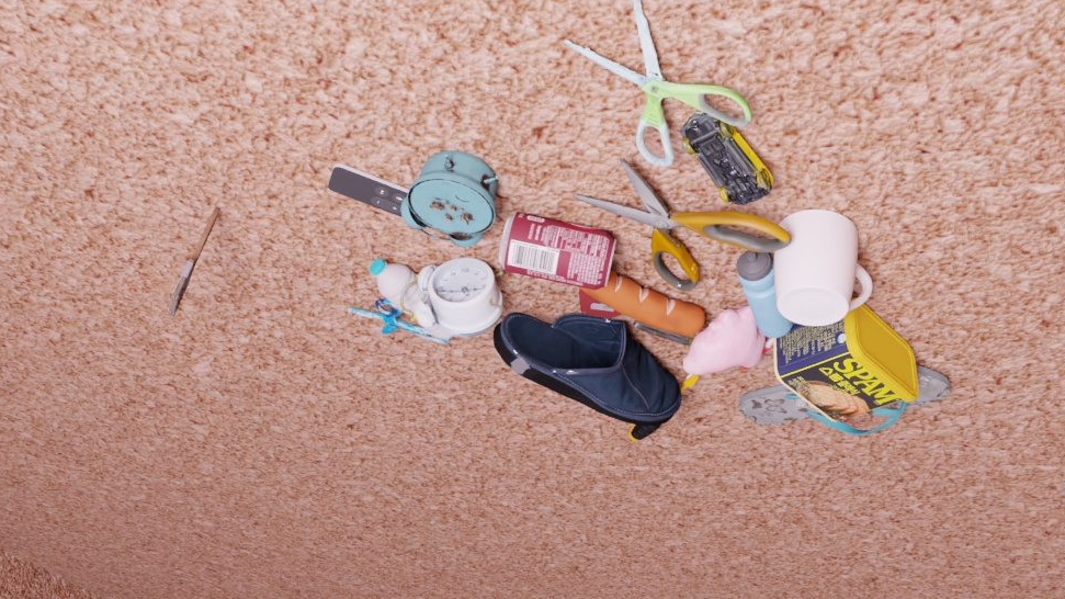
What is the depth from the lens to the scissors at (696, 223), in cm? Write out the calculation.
Edges: (575, 195), (789, 239)
Physical size parallel to the image plane ≈ 21.7 cm
Size in pixels = sqrt((789 - 575)^2 + (239 - 195)^2) = 218 px
Focal length ≈ 1010 px
Depth = focal length * physical size / size in pixels = 1010 * 21.7 / 218 = 100.5 cm
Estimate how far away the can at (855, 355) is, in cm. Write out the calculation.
Edges: (781, 381), (911, 347)
Physical size parallel to the image plane ≈ 14.9 cm
Size in pixels = sqrt((911 - 781)^2 + (381 - 347)^2) = 134 px
Depth = focal length * physical size / size in pixels = 1010 * 14.9 / 134 = 112.3 cm
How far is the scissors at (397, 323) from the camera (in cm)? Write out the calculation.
Edges: (348, 308), (449, 341)
Physical size parallel to the image plane ≈ 13.2 cm
Size in pixels = sqrt((449 - 348)^2 + (341 - 308)^2) = 106 px
Depth = focal length * physical size / size in pixels = 1010 * 13.2 / 106 = 125.8 cm
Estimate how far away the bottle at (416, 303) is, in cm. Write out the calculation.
Edges: (373, 260), (451, 336)
Physical size parallel to the image plane ≈ 12.8 cm
Size in pixels = sqrt((451 - 373)^2 + (336 - 260)^2) = 109 px
Depth = focal length * physical size / size in pixels = 1010 * 12.8 / 109 = 118.6 cm
